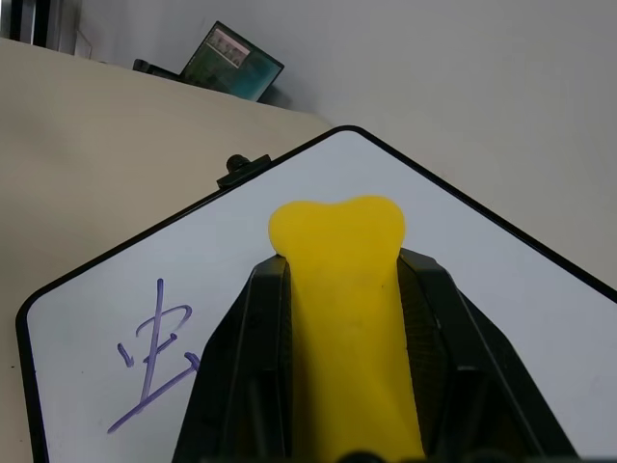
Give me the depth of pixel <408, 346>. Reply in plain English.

The camera is 8.7 centimeters from pixel <408, 346>.

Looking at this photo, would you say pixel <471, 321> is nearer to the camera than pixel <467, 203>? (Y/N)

Y

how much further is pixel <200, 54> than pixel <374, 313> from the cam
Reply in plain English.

It's 77.2 centimeters deeper.

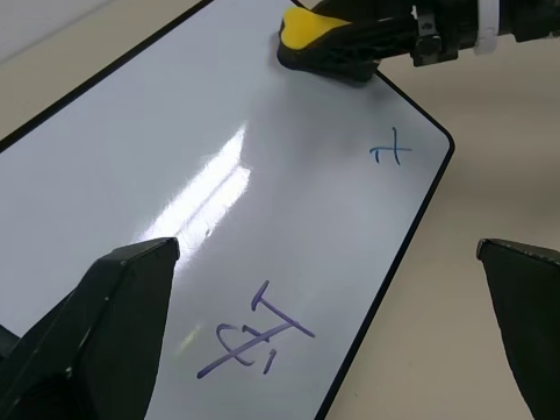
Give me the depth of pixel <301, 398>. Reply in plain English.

The camera is 22.6 centimeters from pixel <301, 398>.

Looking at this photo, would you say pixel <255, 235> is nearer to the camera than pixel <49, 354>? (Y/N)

N

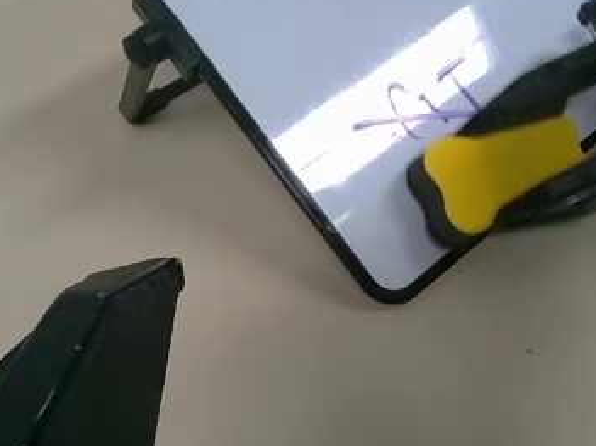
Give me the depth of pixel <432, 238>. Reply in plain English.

The camera is 25.2 centimeters from pixel <432, 238>.

